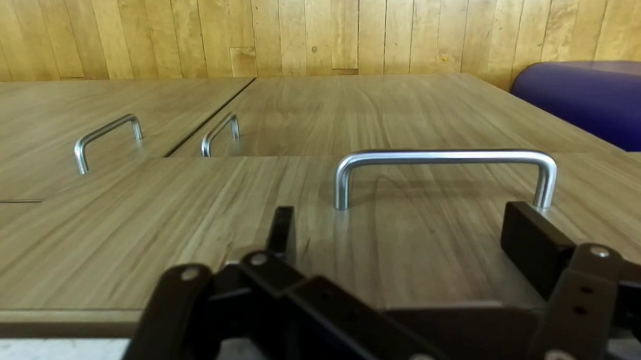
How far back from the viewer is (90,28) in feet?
2.75

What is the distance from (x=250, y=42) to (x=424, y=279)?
78.1 cm

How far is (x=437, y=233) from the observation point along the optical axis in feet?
0.58

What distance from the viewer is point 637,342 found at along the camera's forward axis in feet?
0.38

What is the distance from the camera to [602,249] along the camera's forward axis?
0.12 m

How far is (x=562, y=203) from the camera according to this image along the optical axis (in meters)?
0.20

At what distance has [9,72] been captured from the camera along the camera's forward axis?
88.1 centimetres

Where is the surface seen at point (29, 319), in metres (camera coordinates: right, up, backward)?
(-0.100, -0.048, -0.135)

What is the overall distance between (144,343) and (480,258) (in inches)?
5.05

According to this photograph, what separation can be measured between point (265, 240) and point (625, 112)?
0.53 m

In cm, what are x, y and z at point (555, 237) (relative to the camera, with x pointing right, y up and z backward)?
(7.7, -1.9, -12.7)

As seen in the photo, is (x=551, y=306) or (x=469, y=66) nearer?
(x=551, y=306)

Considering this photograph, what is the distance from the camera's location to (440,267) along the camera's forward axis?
15.5 cm

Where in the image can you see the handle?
(444,157)

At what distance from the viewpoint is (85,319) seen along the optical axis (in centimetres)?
13.4

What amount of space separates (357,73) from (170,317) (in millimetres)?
809

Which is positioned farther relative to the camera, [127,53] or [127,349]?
[127,53]

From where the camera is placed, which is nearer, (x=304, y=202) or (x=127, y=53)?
(x=304, y=202)
